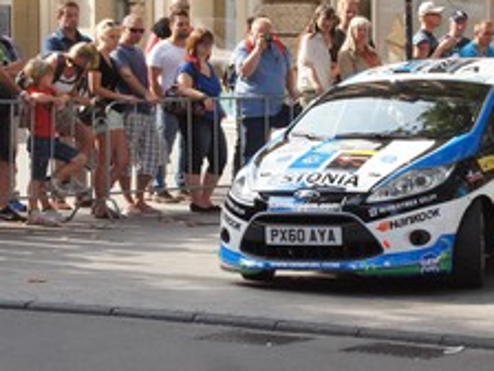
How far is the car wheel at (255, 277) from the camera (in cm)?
1288.7
